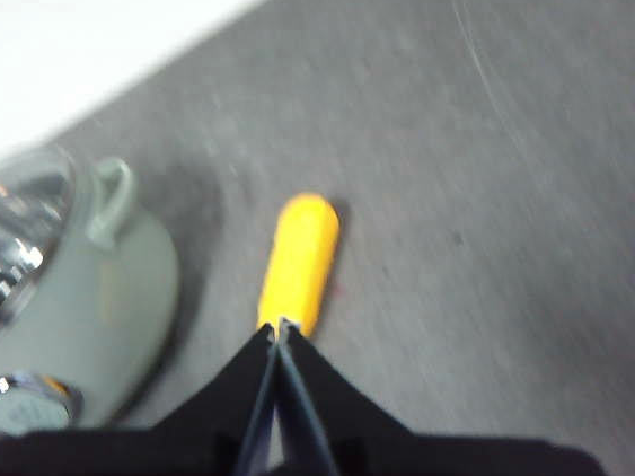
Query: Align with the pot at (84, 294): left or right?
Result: left
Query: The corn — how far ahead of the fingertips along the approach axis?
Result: 22.1 centimeters
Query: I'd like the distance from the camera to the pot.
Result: 33.7 centimeters
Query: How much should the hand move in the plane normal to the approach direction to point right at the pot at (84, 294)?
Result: left by 13.2 centimeters and down by 8.6 centimeters
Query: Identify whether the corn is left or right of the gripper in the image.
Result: right
